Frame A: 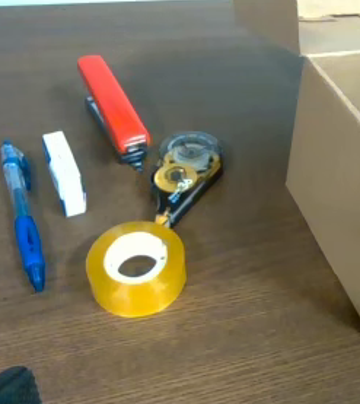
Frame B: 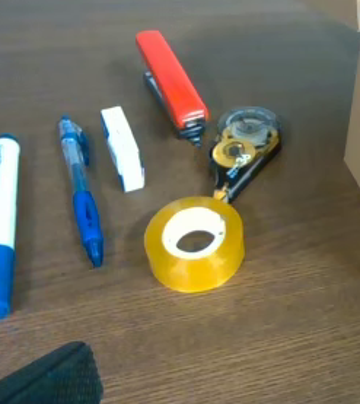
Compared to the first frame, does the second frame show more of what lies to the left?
yes
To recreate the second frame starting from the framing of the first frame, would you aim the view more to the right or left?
left
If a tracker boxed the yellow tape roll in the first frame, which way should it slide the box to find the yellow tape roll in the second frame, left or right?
right
